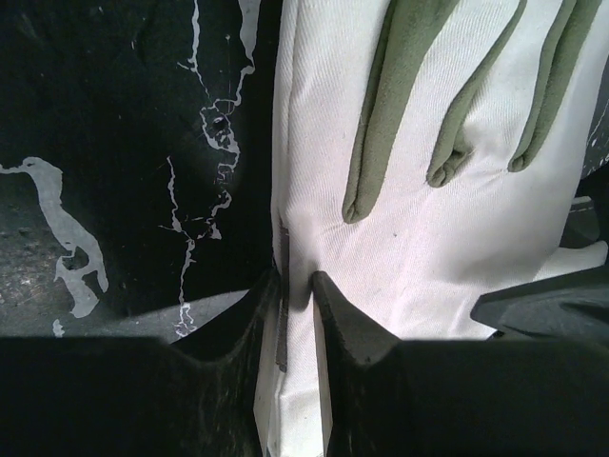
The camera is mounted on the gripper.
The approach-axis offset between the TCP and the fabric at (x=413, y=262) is 1.8 cm.
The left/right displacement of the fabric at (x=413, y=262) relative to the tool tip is 5.4 cm to the right.
